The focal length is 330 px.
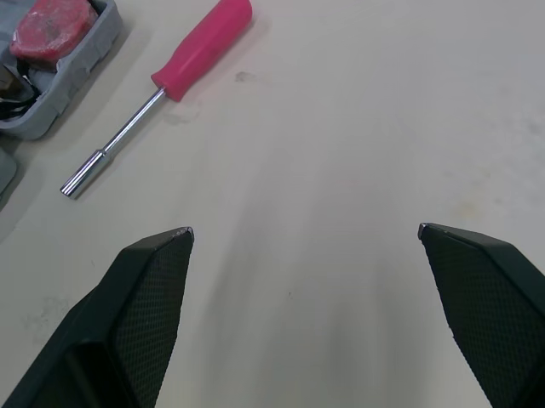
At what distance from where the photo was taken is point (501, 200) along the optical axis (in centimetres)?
16.8

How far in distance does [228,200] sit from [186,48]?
11.0cm

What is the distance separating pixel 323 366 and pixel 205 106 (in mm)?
169

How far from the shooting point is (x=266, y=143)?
0.202m

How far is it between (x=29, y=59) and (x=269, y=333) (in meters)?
0.246

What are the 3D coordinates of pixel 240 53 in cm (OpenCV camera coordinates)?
(-2.4, -10.8, 23.7)

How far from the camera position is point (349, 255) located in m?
0.165

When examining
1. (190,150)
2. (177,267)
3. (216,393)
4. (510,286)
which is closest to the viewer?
(510,286)

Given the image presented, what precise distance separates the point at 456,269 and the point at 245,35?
0.731 ft

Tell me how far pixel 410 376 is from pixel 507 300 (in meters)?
0.084

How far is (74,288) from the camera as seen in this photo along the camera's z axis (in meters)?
0.181

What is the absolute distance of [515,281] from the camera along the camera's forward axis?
0.208 ft

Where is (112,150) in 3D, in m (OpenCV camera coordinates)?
(-0.102, -0.034, 0.211)

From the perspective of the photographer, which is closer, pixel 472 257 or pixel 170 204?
pixel 472 257

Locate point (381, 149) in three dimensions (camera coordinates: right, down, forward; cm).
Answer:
(6.0, -3.2, 18.9)

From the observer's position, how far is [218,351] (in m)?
0.157

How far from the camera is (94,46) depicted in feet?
0.761

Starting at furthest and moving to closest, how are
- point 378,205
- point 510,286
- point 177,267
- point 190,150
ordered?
point 190,150, point 378,205, point 177,267, point 510,286

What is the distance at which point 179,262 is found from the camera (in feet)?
0.298

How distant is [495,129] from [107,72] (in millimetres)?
259

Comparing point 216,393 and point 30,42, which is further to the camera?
point 30,42

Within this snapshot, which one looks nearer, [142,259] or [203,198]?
[142,259]

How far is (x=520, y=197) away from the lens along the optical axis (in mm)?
168
